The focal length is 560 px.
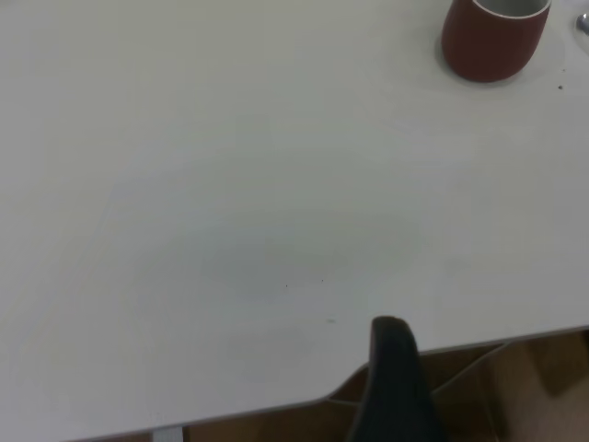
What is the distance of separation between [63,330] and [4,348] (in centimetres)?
4.7

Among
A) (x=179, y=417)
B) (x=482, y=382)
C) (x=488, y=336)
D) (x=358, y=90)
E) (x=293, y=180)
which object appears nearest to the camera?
(x=179, y=417)

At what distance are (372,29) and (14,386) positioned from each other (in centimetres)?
47.2

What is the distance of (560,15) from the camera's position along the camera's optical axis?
24.07 inches

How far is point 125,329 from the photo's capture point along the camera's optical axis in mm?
457

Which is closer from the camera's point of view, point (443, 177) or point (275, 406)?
point (275, 406)

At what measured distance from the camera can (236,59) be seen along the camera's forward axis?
1.895ft

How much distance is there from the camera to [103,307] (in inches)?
18.28

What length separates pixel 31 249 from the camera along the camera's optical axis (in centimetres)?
48.4

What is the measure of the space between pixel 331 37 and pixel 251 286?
28.6 cm

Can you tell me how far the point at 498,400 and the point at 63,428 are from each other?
100.8 centimetres

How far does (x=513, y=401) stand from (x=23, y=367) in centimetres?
104.9

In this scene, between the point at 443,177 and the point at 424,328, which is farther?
the point at 443,177

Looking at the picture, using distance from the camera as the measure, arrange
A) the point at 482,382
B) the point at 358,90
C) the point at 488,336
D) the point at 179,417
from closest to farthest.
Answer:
the point at 179,417
the point at 488,336
the point at 358,90
the point at 482,382

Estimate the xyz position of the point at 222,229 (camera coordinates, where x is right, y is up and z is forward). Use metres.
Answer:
(-0.069, -0.002, 0.496)

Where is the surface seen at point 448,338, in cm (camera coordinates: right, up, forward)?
(12.0, -9.0, 46.1)

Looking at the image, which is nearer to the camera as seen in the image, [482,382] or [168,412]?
[168,412]

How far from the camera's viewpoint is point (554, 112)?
1.828ft

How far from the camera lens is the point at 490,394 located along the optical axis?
1.213 m

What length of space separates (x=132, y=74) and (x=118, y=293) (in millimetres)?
229

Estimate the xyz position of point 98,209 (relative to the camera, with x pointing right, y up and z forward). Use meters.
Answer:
(-0.179, 0.016, 0.502)

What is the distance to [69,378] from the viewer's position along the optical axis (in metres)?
0.441

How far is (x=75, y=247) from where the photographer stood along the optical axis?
486mm
